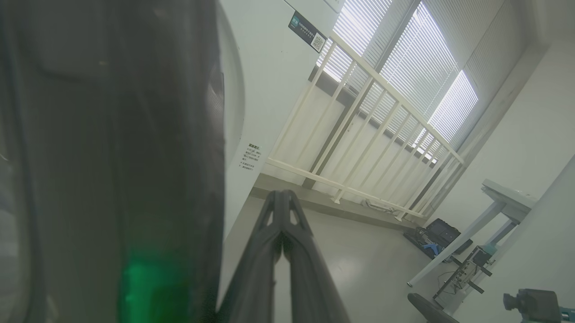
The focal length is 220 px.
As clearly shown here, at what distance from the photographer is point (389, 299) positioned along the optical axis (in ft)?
3.659

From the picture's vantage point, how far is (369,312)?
95.4 cm

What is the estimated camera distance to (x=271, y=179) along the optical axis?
1656mm

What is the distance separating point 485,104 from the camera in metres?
2.403

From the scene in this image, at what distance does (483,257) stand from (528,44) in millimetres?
2678

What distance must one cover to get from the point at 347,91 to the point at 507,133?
2.133m

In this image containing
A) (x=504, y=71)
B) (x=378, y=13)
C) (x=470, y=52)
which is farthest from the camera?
(x=504, y=71)

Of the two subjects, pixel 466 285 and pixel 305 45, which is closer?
pixel 305 45

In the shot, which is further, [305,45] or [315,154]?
[315,154]

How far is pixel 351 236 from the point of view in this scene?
1.621 m

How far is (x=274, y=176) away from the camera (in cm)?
174.5

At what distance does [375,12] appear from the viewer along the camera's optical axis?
1.405 metres

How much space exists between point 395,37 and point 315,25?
63.38 inches

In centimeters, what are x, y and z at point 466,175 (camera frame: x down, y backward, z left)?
(2.5, -251.8, -207.7)

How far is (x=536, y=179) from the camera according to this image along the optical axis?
2.061 meters

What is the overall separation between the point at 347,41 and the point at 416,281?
158.8 cm

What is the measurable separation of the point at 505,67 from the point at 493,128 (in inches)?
25.88

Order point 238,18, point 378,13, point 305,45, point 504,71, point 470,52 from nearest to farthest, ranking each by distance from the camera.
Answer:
point 238,18 → point 305,45 → point 378,13 → point 470,52 → point 504,71

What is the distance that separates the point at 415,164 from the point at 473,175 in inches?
34.68

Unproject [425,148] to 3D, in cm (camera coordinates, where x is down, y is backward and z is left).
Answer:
(-24.3, -214.6, -134.5)

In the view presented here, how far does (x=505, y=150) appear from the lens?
7.548ft

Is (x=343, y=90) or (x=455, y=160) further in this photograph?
(x=455, y=160)

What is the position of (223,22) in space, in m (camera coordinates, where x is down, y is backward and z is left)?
(-0.196, -0.281, 0.084)
